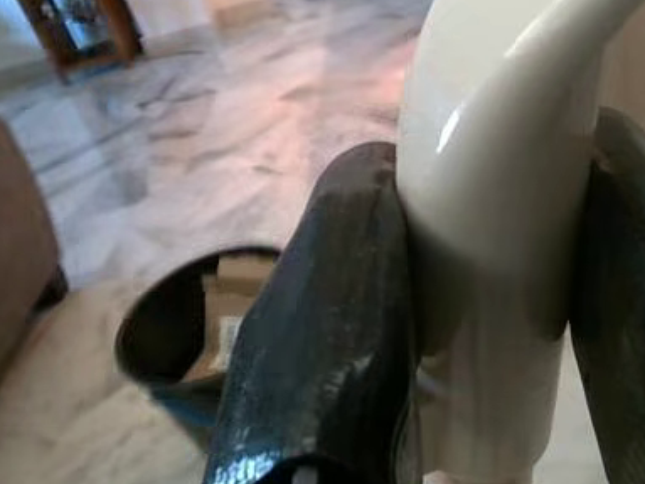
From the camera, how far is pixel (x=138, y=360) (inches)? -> 40 inches
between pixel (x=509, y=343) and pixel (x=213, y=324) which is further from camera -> pixel (x=213, y=324)
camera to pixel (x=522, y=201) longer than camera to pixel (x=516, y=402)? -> nope
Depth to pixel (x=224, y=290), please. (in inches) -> 43 inches
